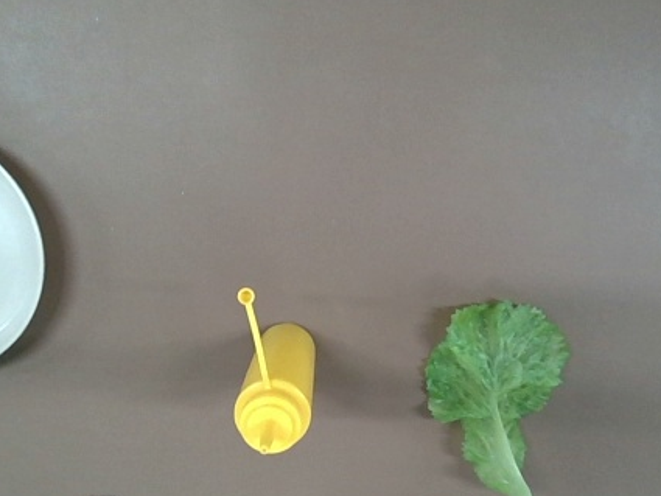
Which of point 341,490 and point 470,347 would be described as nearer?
point 470,347

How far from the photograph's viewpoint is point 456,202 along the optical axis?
1.597 feet

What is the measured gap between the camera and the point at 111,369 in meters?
0.505

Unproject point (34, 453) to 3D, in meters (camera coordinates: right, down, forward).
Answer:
(-0.259, 0.180, 0.515)

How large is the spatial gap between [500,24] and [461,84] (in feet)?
0.171

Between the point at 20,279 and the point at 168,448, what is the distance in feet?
0.614

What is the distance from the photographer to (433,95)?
475 mm

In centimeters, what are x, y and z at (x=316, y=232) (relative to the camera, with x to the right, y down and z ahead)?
(-1.1, -1.2, 49.0)

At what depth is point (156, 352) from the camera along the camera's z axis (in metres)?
0.503

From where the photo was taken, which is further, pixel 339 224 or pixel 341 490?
pixel 341 490

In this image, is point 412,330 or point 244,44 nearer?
point 244,44

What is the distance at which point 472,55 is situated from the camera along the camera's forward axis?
1.545 ft

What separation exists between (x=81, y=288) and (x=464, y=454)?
34.8 cm

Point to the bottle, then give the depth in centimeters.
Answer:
(276, 403), 35.7 centimeters

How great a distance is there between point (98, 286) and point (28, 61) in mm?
180

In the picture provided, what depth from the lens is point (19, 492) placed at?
521 mm

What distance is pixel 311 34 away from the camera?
469 millimetres

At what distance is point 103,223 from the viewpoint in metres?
0.488

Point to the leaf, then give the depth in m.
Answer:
(496, 372), 0.488 m
